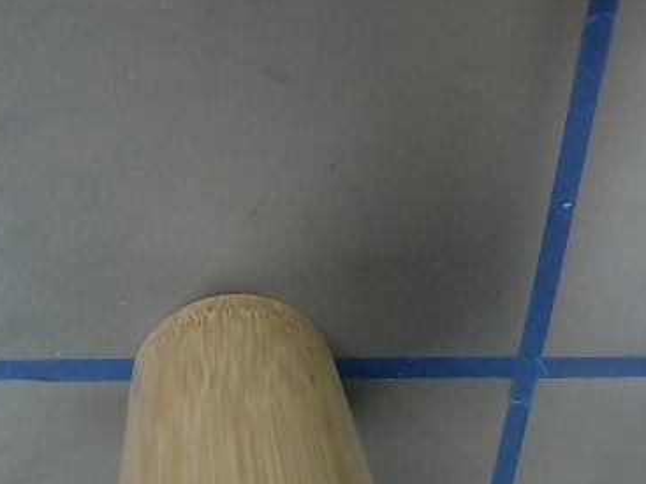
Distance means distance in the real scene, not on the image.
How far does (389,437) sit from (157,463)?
0.139 m

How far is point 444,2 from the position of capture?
0.276 meters

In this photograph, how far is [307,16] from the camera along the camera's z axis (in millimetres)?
271

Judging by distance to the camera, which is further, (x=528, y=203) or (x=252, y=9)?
(x=528, y=203)

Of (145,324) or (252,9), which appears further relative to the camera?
(145,324)

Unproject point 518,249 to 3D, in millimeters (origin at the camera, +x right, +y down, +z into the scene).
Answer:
(73, 3, 315)

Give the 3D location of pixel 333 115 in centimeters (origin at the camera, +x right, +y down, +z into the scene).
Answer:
(0.3, -4.3, 28.5)

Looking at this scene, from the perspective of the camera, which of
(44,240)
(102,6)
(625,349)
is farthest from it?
(625,349)

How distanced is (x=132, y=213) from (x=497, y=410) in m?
0.171

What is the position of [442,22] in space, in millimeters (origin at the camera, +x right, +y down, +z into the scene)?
(39, -72, 279)

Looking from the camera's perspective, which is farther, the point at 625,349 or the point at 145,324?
the point at 625,349

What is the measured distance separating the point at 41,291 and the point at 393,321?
13.4 centimetres

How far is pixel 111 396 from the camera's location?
31.5 centimetres

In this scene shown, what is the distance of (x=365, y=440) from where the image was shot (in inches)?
13.41

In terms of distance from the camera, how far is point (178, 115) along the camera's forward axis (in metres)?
0.277

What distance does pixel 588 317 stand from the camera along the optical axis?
0.332 meters

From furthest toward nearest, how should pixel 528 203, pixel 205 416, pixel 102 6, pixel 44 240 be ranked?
pixel 528 203 > pixel 44 240 > pixel 102 6 > pixel 205 416

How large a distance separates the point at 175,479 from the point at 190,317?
89 millimetres

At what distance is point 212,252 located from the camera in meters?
0.298

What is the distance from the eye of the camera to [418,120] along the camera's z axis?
29.0 cm

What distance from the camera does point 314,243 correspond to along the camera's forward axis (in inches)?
11.90

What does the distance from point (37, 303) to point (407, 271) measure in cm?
13.9

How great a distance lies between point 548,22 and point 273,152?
0.329ft
